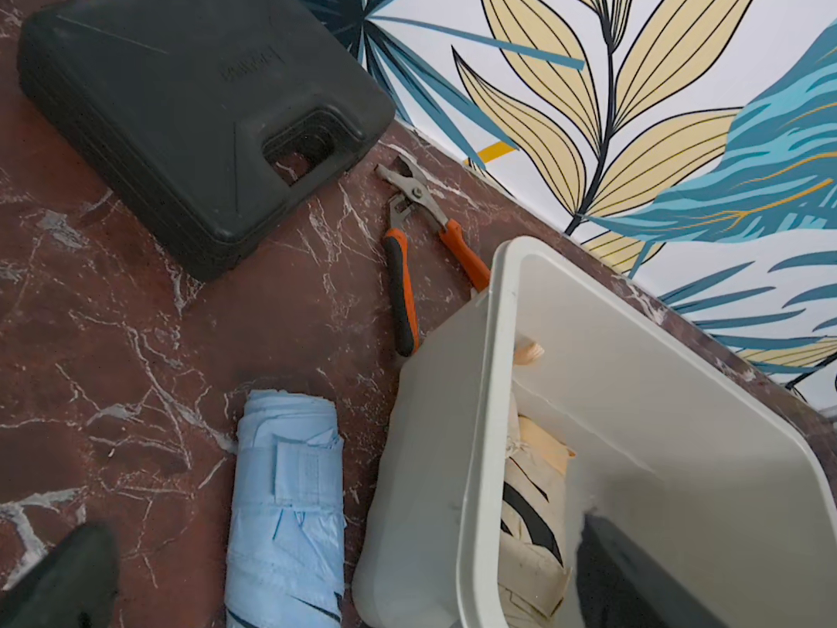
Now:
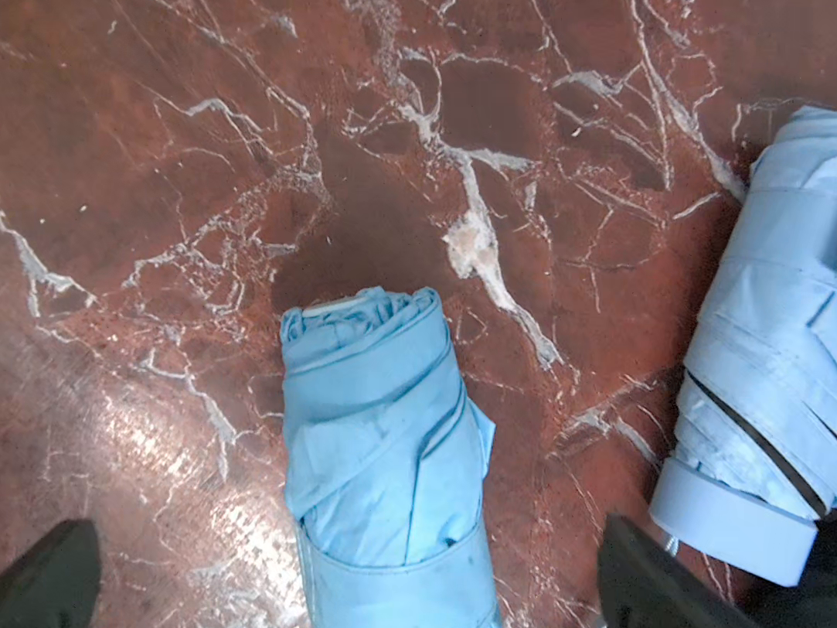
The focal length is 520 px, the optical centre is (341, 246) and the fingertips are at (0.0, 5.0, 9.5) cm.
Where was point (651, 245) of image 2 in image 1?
[186, 515]
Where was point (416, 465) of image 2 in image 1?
out of view
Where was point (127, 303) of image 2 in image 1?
out of view
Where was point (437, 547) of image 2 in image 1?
out of view
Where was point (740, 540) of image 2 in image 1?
out of view
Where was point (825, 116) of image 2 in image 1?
[259, 396]
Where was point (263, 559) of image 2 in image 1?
out of view
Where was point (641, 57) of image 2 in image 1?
[151, 383]
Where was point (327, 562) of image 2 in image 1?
out of view
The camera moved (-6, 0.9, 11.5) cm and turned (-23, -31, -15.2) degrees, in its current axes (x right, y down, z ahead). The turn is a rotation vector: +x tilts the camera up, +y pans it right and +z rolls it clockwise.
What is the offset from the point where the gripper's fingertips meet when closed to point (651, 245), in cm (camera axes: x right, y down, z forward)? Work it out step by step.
Match in image 1: (186, 515)
Lens distortion: small
Corrected for the turn = (186, 515) rotated by (23, 31, 15.2) degrees = (445, 272)
Parallax in x = 445 − 651 = -206 px
Pixels from centre = 445 − 341 = 104 px
Depth = (focal length × move right − pixels from centre × move ahead) / parallax = (520 × (-6) − 104 × 11.5) / (-206) = (-3120 − 1196) / (-206) = -4316 / (-206) = 21.0 cm
Right of the camera = (x − centre x) × depth / focal length = (651 − 341) × 21.0 / 520 = 12.5 cm
Down from the camera = (y − centre y) × depth / focal length = (245 − 246) × 21.0 / 520 = 0.0 cm
From the fingertips = (right, down, depth) − fingertips = (12.5, 0.0, 21.0) − (0.0, 5.0, 9.5) = (12.5, -5.0, 11.5) cm
Between the fingers? no
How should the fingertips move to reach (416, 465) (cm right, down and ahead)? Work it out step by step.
Match in image 1: out of view, so can't triangulate
Depth ≈ 15.1 cm
Right of the camera ≈ 2.2 cm
Down from the camera ≈ 6.0 cm
From the fingertips = (right, down, depth) − fingertips = (2.2, 6.0, 15.1) − (0.0, 5.0, 9.5) = (2.2, 1.0, 5.6) cm
Between the fingers? no
